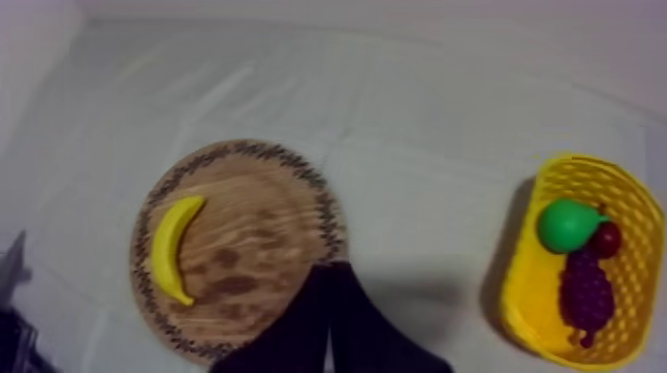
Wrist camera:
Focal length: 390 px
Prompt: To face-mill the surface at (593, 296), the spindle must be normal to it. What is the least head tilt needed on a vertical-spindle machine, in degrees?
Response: 16 degrees

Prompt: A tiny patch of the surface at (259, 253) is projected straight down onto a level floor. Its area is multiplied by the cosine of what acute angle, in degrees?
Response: 2 degrees

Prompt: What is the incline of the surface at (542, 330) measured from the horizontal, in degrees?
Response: 3 degrees

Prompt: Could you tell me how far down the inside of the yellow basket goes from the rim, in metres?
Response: 0.11 m

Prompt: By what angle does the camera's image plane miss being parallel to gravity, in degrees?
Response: 66 degrees

